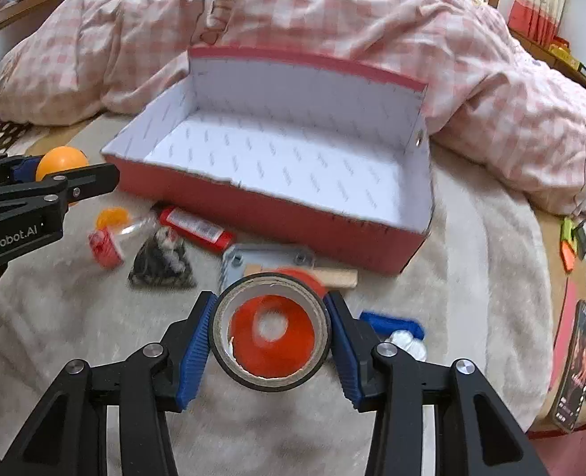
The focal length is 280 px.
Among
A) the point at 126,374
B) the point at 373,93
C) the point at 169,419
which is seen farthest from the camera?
the point at 373,93

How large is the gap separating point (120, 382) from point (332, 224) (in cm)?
15.1

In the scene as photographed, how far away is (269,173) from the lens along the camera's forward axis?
0.247m

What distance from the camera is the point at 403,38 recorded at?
0.219 m

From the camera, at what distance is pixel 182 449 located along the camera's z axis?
0.386 feet

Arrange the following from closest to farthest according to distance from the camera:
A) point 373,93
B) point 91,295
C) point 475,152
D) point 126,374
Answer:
point 126,374
point 91,295
point 373,93
point 475,152

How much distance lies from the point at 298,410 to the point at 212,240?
130mm

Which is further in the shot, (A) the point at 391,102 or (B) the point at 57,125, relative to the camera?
(B) the point at 57,125

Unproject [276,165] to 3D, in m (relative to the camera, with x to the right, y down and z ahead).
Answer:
(-0.015, -0.068, 0.254)

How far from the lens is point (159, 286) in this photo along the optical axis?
0.590ft

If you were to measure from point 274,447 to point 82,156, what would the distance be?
0.209 m

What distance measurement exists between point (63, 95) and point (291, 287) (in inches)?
17.60

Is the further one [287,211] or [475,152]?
[475,152]

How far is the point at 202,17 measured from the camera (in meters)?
0.249

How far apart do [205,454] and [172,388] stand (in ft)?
0.349

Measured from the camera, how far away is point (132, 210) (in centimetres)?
21.7

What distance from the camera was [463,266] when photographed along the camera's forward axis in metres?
0.206

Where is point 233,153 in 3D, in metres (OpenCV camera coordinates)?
(-0.059, -0.084, 0.262)

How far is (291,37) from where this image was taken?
240 mm

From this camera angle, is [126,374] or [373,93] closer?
[126,374]

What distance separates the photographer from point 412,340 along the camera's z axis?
0.152m

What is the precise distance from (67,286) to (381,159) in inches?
12.69

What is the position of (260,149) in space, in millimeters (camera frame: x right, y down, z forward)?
(-32, -89, 267)
